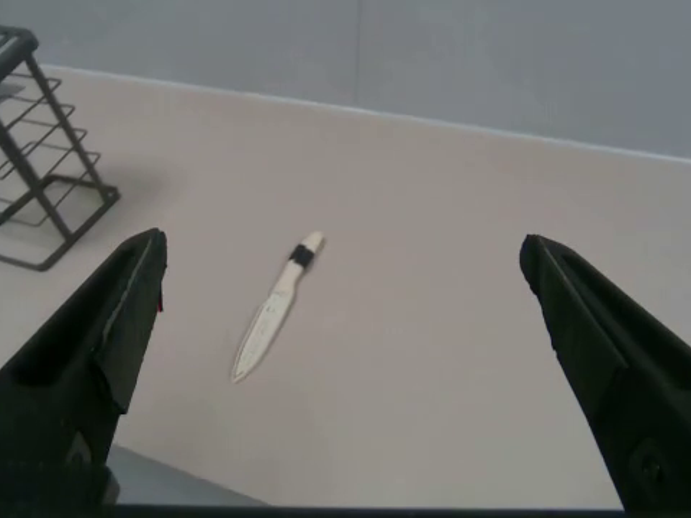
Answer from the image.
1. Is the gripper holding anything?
No, there is nothing between its fingers.
2. Guess how far the knife seen at (278, 305) is from the lens. Roughly is fine. Answer in a sentence.
The knife seen at (278, 305) appears at a camera distance of 483 millimeters.
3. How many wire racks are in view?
One, partly visible.
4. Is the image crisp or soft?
The image is somewhat soft and slightly blurry.
